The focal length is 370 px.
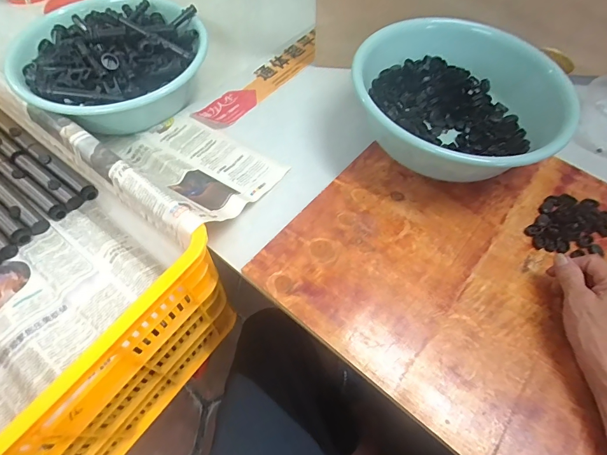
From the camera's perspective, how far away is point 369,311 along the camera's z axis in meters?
0.434

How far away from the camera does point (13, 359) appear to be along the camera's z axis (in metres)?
0.467

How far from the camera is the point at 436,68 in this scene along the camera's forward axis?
0.607 m

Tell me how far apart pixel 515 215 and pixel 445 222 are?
101mm

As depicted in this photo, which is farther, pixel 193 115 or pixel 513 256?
pixel 193 115

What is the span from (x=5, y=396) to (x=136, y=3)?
64.1 centimetres

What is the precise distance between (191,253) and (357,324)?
0.206 m

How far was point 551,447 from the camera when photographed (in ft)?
1.212

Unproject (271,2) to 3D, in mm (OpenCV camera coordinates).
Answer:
(-78, -549, 900)

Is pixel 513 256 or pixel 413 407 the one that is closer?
pixel 413 407

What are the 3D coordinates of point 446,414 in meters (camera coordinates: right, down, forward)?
(0.147, 0.192, 0.379)

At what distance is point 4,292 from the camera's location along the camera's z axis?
51.2cm

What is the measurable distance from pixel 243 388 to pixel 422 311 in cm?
30.8

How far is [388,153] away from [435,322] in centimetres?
24.8

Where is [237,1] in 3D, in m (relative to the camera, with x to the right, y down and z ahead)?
(-0.157, -0.533, 0.871)

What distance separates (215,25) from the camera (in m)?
0.832

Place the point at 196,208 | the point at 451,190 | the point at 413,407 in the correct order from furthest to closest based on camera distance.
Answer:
1. the point at 451,190
2. the point at 196,208
3. the point at 413,407

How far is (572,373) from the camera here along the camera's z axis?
400 mm

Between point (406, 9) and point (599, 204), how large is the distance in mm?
431

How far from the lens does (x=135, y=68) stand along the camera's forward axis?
586 mm

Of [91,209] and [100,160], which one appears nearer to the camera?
[100,160]

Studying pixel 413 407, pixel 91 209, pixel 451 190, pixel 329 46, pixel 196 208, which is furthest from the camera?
pixel 329 46

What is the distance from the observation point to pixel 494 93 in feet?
1.972
